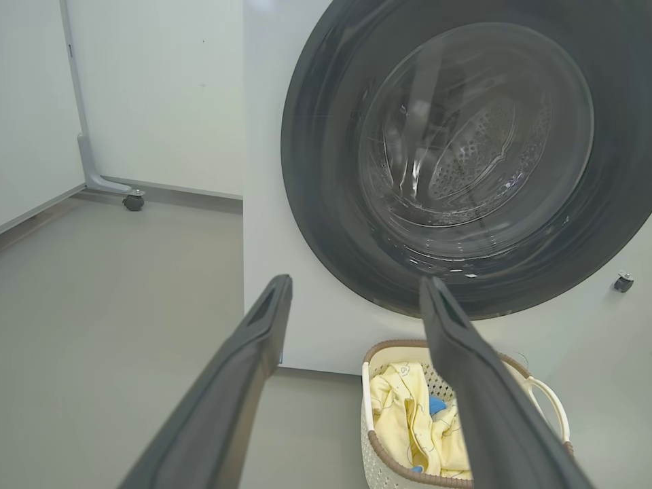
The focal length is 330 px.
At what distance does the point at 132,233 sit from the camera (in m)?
1.055

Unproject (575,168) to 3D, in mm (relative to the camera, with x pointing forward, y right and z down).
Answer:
(402, 325, -99)

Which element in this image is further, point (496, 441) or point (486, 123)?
point (486, 123)

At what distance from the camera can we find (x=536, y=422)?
58 mm

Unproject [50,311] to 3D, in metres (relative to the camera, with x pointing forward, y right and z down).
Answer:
(0.749, -0.589, 0.144)

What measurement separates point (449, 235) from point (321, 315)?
0.806ft

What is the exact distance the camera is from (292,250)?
0.503 m

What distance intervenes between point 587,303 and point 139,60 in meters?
1.266

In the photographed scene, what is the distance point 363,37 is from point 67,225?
1103mm

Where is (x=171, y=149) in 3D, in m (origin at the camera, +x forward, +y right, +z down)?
(1.140, -0.510, -0.315)

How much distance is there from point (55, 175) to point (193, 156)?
15.44 inches

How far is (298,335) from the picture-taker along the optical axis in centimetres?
59.0

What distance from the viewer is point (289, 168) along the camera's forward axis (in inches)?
16.35

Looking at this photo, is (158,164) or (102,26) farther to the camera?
(158,164)

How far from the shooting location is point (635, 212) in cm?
38.5

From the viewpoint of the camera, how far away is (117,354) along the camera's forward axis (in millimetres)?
671

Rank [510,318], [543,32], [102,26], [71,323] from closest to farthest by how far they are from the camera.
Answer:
[543,32], [510,318], [71,323], [102,26]

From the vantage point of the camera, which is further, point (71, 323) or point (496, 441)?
point (71, 323)

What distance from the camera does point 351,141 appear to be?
42.2cm

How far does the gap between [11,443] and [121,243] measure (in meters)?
0.588

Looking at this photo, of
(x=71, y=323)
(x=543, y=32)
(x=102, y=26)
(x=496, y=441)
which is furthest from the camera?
(x=102, y=26)

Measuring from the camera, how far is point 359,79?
1.249 ft

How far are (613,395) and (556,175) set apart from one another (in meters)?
0.603
